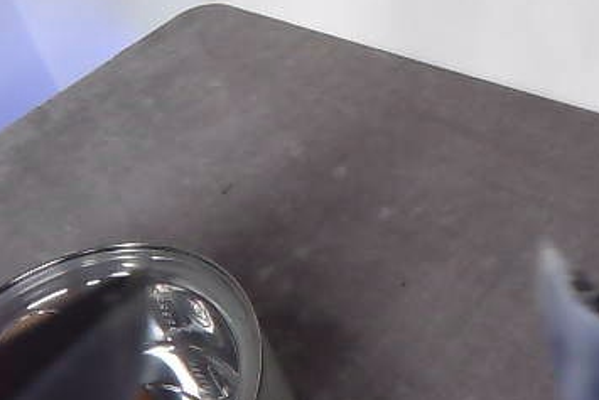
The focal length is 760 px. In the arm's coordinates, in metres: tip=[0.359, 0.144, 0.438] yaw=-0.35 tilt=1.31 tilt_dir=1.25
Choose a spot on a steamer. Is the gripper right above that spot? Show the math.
Steamer: pixel (194, 326)
Going straight down, the gripper lands: below the picture
Gap right in the picture: about -0.143 m
Gap up in the picture: about 0.267 m
Picture right, in the arm's axes = (cos(yaw), sin(yaw)) = (cos(-0.35), sin(-0.35)) = (0.939, -0.343)
Picture up, in the arm's axes = (-sin(yaw), cos(yaw)) = (0.343, 0.939)
Move = gap right * picture right + gap up * picture up = -0.143 * (0.939, -0.343) + 0.267 * (0.343, 0.939) = (-0.043, 0.300) m
Goal = tip + move = (0.359, 0.144) + (-0.043, 0.300) = (0.316, 0.444) m
Distance to move = sqrt((-0.043)^2 + 0.300^2) = 0.303 m
Lined up (within 0.02 m)? 0.303 >= 0.02, so no
